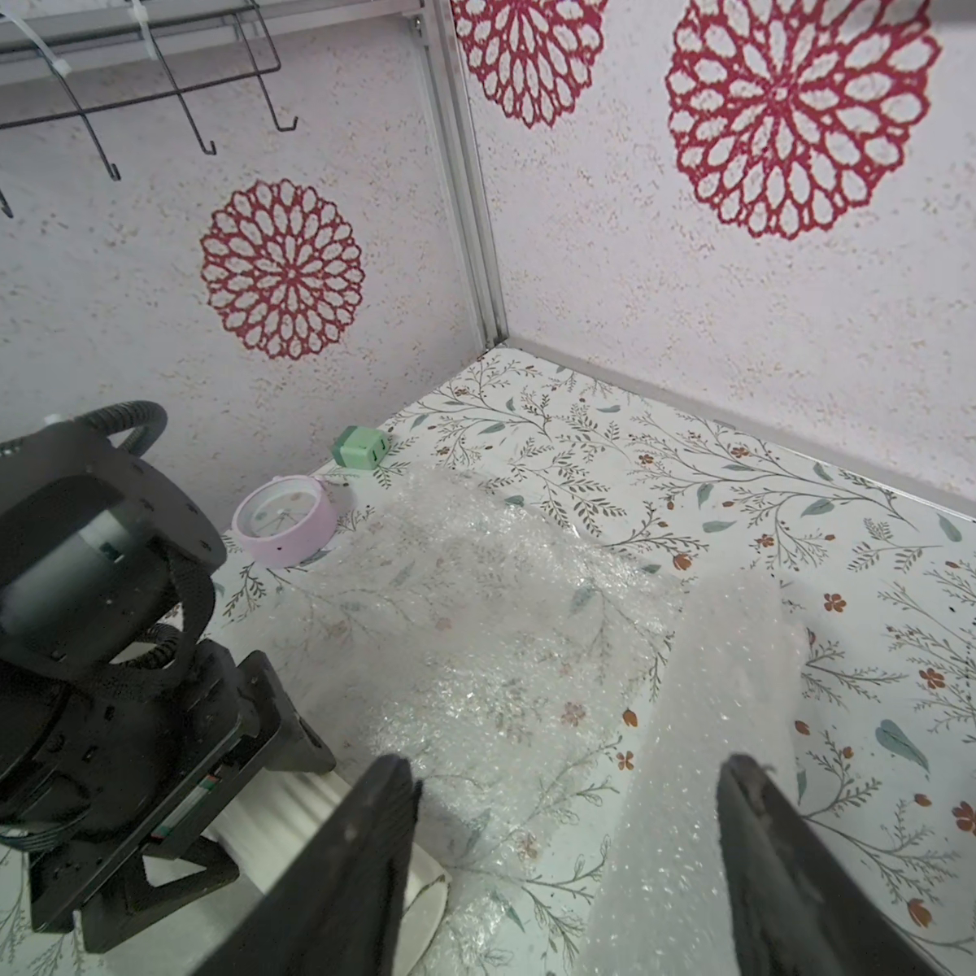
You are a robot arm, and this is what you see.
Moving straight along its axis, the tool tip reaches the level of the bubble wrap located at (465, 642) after 0.268 m.
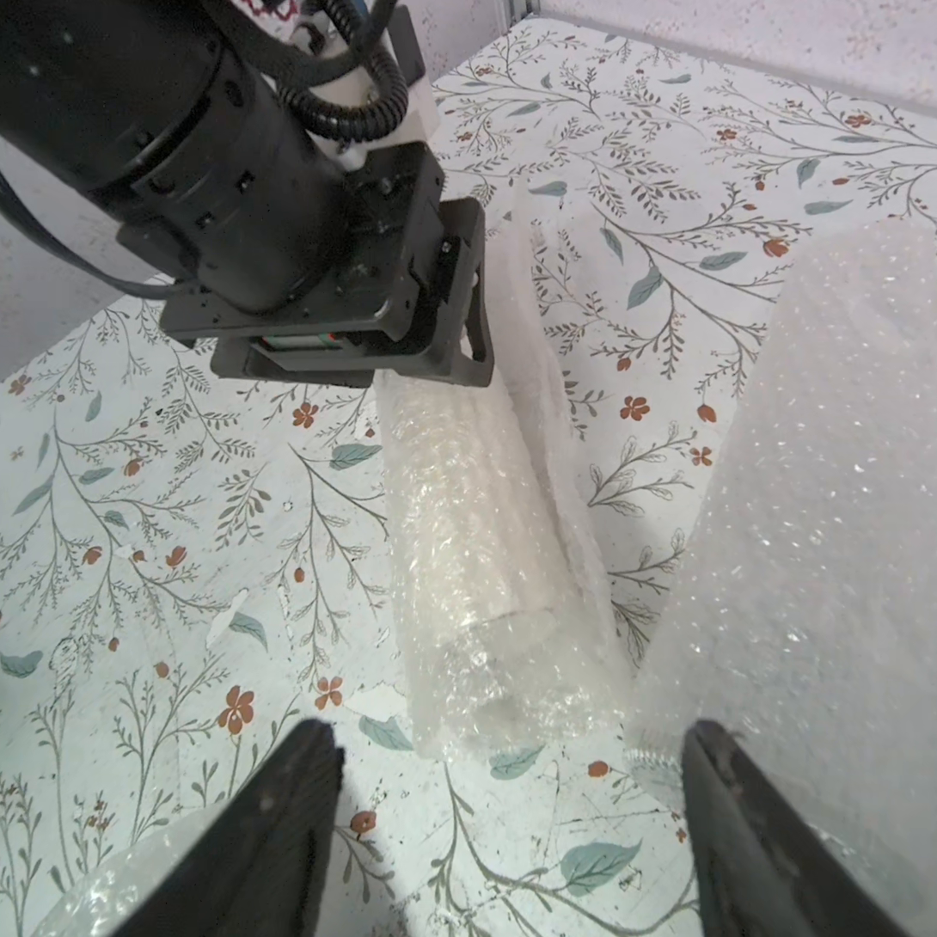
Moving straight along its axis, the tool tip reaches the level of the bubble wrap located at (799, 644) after 0.069 m.
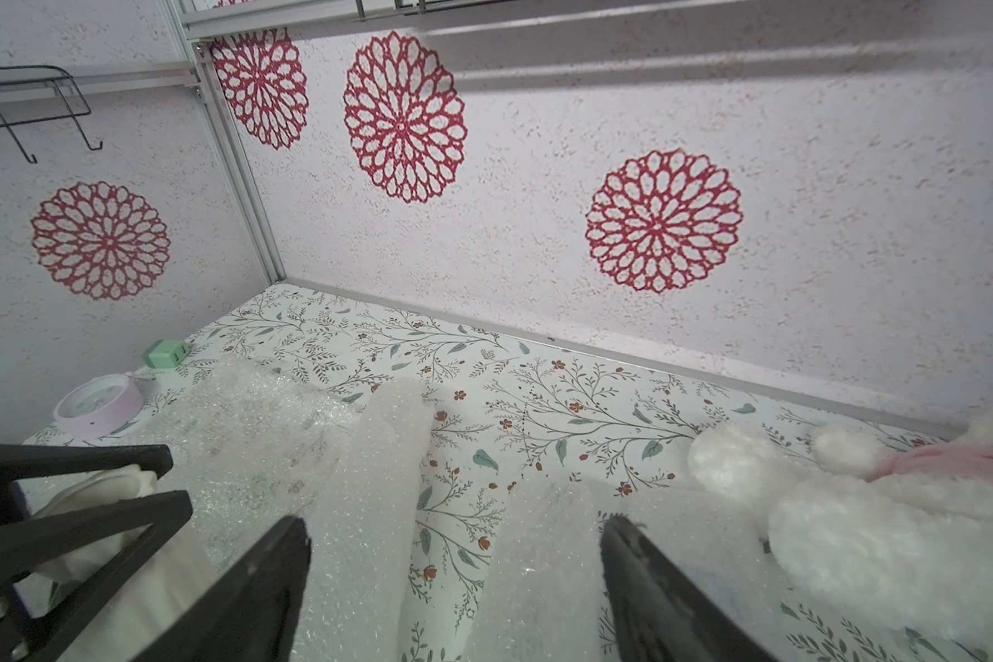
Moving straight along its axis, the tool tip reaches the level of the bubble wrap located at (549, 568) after 0.100 m.
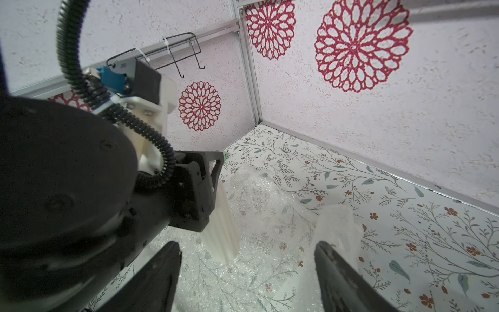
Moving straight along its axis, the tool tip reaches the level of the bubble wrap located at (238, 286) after 0.140 m.
